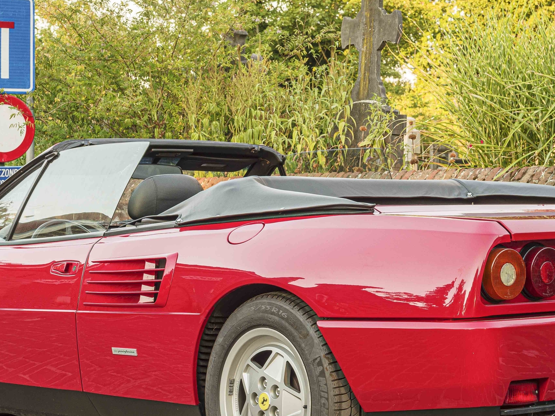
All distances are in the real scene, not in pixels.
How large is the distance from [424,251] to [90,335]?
5.48 feet

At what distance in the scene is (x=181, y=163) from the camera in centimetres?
535

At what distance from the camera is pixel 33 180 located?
18.4 ft

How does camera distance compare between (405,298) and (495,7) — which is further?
(495,7)

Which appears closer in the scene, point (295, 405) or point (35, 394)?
point (295, 405)

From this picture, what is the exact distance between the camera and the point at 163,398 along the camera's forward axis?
447 cm

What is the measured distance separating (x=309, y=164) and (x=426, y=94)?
155cm

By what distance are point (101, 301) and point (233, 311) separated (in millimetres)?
670

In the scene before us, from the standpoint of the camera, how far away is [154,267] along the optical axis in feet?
14.7

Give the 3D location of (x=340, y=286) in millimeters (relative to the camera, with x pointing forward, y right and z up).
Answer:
(3792, 206, -260)

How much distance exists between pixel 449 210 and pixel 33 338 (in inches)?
77.1

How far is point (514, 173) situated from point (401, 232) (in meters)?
4.15

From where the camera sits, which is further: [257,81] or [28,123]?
[257,81]

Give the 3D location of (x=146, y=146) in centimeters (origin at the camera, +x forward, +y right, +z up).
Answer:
(517, -58, 27)

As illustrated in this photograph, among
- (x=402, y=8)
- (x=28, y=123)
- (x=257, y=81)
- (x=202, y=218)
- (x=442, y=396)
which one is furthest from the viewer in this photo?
(x=402, y=8)

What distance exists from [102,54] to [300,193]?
8.82m

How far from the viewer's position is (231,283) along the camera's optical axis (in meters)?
4.14

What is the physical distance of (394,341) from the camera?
3.63m

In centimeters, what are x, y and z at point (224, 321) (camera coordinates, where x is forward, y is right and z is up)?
(429, -20, -42)

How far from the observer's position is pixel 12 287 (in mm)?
5151

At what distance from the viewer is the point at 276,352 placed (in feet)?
13.3

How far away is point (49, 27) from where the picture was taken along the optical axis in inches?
545

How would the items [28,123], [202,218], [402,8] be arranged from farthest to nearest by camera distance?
[402,8] → [28,123] → [202,218]
